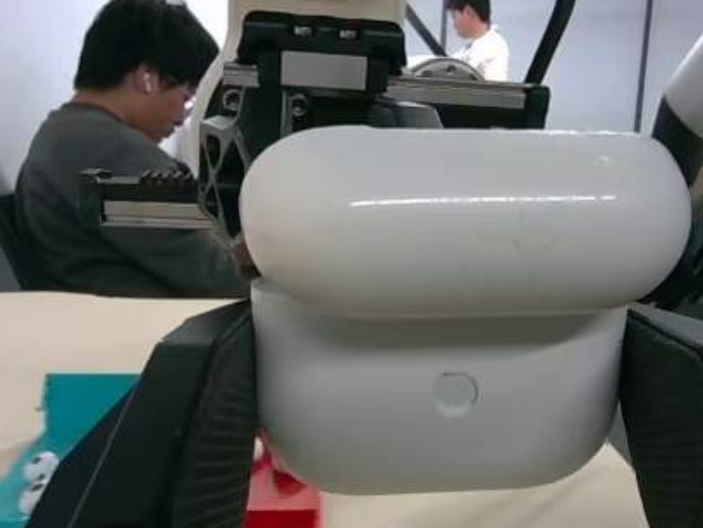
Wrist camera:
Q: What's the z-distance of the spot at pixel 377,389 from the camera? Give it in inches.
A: Around 3.4 inches
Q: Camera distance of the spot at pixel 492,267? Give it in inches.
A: Around 3.0 inches
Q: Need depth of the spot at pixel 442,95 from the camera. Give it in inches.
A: Around 6.6 inches
